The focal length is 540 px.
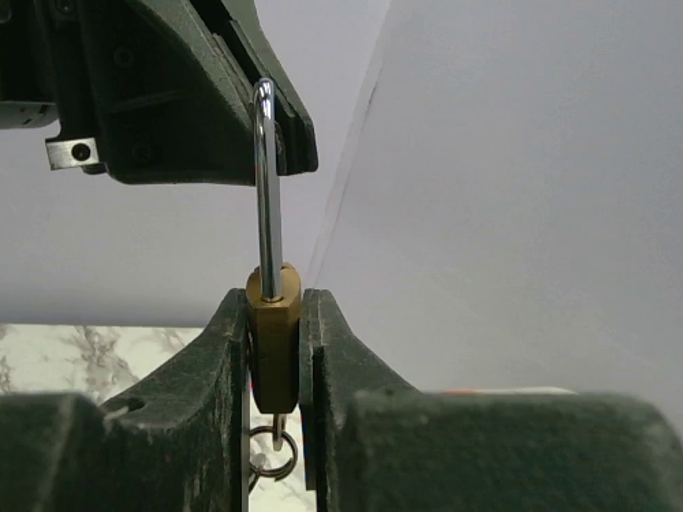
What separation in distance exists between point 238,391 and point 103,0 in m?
0.128

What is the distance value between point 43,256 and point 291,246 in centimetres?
42.5

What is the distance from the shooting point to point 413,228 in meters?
0.863

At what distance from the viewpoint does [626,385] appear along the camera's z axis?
613 millimetres

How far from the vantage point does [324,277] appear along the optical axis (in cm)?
102.1

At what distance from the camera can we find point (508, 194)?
738 mm

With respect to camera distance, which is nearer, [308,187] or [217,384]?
[217,384]

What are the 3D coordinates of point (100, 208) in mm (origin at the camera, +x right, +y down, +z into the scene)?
(-357, -71, 769)

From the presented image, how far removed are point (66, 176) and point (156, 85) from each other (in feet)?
2.152

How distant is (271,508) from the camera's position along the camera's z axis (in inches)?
24.00

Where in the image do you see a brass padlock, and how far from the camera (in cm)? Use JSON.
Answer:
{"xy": [273, 335], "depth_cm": 11.9}

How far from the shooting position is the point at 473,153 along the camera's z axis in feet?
2.585

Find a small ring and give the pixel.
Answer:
(276, 445)

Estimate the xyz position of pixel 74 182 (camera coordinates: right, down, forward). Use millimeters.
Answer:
(-378, -104, 732)

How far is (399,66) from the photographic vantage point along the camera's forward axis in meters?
0.915

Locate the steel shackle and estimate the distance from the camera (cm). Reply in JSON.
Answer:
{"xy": [265, 180], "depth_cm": 11.7}

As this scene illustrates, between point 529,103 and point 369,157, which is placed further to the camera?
point 369,157

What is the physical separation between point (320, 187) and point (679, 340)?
60.7 cm

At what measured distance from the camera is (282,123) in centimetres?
12.7

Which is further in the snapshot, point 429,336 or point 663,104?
point 429,336
